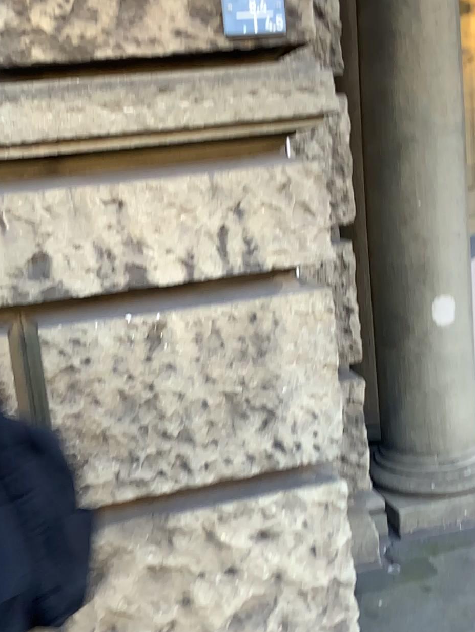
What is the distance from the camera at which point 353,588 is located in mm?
2922

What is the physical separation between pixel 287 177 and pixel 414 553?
6.02 ft

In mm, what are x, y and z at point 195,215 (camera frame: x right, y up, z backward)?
(-97, 231, -1873)

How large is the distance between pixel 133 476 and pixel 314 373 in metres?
0.51

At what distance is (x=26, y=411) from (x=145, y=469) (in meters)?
0.66

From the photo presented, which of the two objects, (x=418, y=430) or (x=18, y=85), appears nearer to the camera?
(x=18, y=85)

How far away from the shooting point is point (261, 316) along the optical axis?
6.44 feet

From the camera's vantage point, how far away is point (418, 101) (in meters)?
3.13

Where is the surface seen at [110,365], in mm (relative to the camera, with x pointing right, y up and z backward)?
(-293, -115, -1883)

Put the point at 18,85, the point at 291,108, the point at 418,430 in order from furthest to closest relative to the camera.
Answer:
1. the point at 418,430
2. the point at 291,108
3. the point at 18,85

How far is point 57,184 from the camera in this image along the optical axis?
1796mm

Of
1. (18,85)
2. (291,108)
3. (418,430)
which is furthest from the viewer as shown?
(418,430)

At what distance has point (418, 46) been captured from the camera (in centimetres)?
309

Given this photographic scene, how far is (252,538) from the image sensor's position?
2.05 m

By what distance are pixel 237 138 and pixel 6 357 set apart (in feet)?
2.81

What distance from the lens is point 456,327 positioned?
133 inches

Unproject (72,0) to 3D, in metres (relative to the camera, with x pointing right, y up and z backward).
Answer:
(-0.35, 0.67, -1.74)

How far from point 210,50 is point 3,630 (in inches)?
50.5

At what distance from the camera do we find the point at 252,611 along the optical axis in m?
2.10

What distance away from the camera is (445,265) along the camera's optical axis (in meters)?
3.23

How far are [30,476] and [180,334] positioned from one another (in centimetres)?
76
